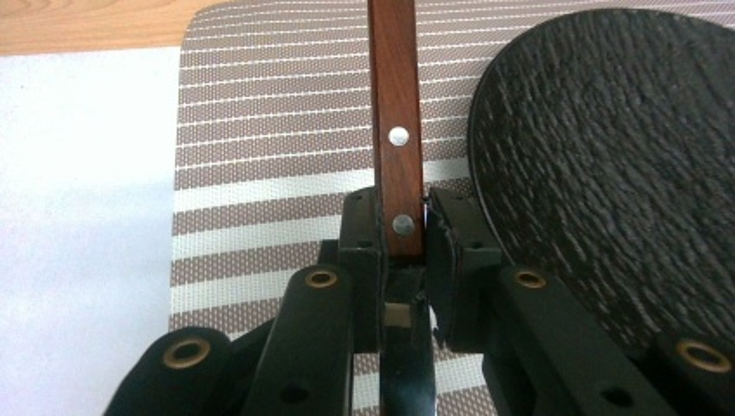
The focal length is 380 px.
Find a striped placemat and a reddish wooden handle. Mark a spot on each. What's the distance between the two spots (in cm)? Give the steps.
Striped placemat: pixel (274, 151), depth ~ 18.5 cm
Reddish wooden handle: pixel (396, 104), depth ~ 9.7 cm
Gap across the image ~ 5.3 cm
Depth gap = 18.5 - 9.7 = 8.8 cm
Straight-line distance = sqrt(gap across the image**2 + depth gap**2) = sqrt(5.3**2 + 8.8**2) = 10.3 cm
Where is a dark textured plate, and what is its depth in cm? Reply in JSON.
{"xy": [604, 111], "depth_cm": 19.1}
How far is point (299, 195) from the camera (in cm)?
17.6
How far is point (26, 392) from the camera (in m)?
0.136
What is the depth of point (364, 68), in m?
0.212
